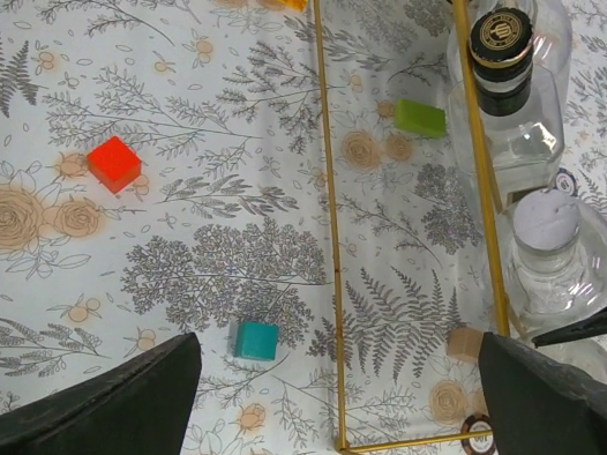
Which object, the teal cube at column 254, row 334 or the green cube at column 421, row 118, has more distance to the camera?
the green cube
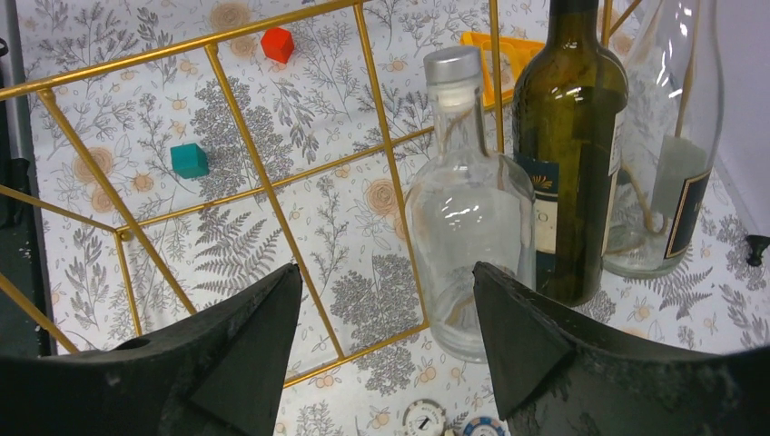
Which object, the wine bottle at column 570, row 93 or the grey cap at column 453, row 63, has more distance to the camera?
the wine bottle
